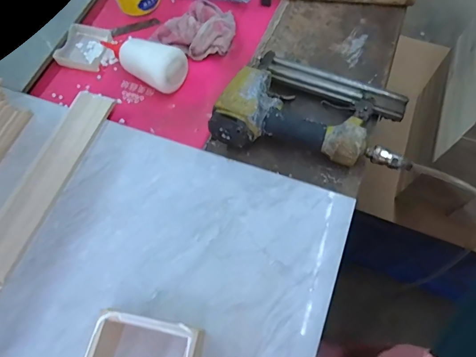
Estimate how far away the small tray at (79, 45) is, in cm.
58.5
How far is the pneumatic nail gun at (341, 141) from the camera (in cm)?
47.5
